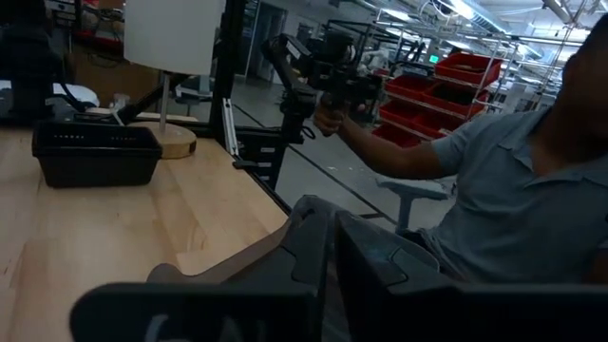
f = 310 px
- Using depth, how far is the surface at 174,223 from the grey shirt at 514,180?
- ~584 mm.
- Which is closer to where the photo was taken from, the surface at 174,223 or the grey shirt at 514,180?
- The surface at 174,223.
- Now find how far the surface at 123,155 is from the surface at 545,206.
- ~691 mm.
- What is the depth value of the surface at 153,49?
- ~544 mm.
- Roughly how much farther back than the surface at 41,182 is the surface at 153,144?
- ~95 mm.
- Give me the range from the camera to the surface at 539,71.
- ~4202 mm.
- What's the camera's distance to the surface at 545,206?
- ~518 mm.
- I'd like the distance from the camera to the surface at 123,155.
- ~459 mm.
